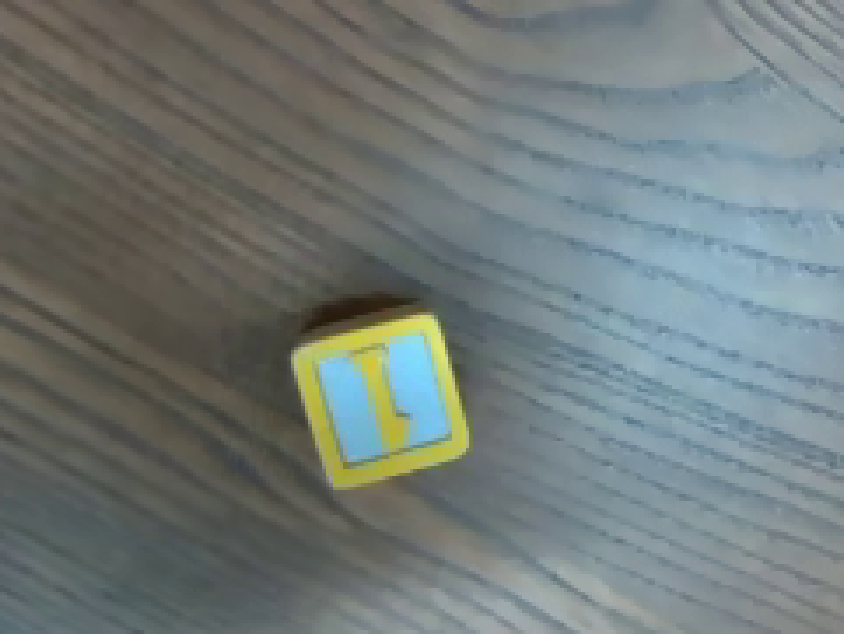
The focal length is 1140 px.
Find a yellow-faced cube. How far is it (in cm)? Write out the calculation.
Location: (372, 376)
Edges: (359, 321), (401, 474)
Span in the image = sqrt((401 - 359)^2 + (474 - 321)^2) = 159 px
Actual span ≈ 3.1 cm
Distance = focal length * actual span / span in the image = 1140 * 3.1 / 159 = 22.2 cm
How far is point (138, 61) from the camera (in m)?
0.235
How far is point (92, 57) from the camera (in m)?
0.233
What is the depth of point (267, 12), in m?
0.237
